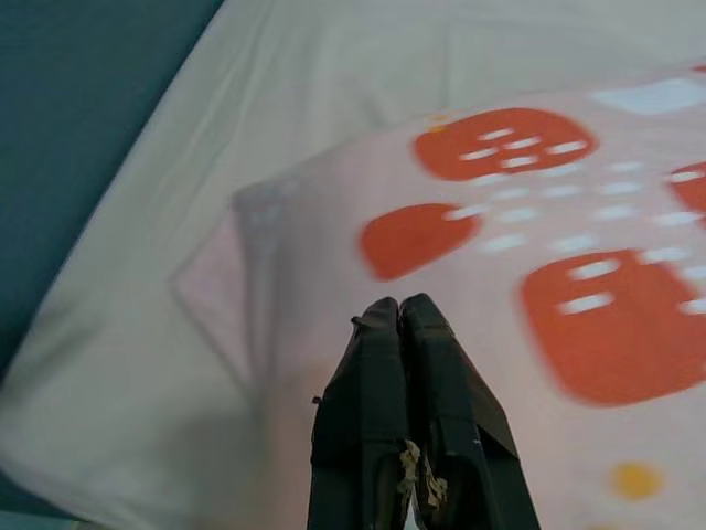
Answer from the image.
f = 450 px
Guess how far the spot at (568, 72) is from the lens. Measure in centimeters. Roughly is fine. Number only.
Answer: 51
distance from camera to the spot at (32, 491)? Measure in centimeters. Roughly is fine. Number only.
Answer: 36
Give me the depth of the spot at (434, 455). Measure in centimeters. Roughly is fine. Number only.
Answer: 7
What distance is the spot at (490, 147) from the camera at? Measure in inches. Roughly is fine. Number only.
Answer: 10
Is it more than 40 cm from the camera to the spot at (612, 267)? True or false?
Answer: False.
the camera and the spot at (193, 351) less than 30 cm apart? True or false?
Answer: False.
